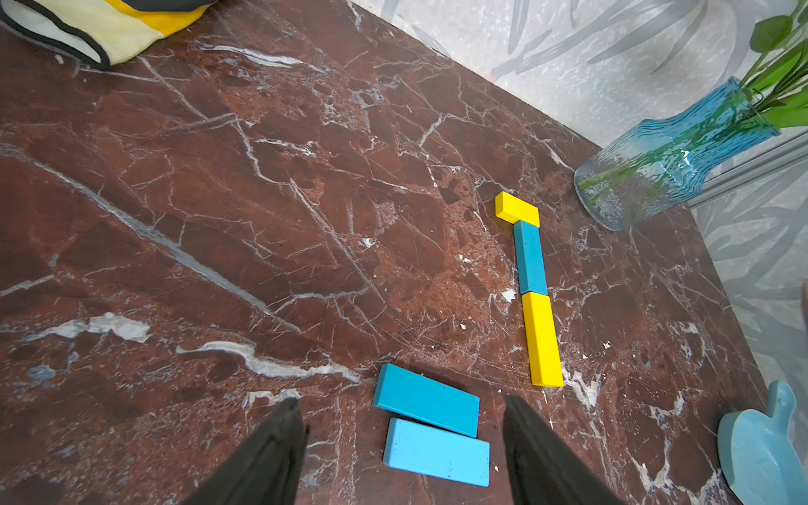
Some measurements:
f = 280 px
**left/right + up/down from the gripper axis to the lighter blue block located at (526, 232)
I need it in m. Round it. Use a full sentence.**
In the gripper frame, pointing the fingers straight at the lighter blue block located at (526, 232) calls for a shift of 0.16 meters right and 0.05 meters down.

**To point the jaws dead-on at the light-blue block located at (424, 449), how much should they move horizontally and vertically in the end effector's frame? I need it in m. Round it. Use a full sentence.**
In the gripper frame, pointing the fingers straight at the light-blue block located at (424, 449) calls for a shift of 0.02 meters right and 0.13 meters down.

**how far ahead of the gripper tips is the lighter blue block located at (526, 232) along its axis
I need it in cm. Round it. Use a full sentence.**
The forward offset of the lighter blue block located at (526, 232) from the gripper's fingertips along the tool axis is 27 centimeters.

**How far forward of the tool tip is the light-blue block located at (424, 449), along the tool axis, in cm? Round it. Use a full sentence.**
The remaining forward travel before the fingers are even with the light-blue block located at (424, 449) is 6 centimeters.

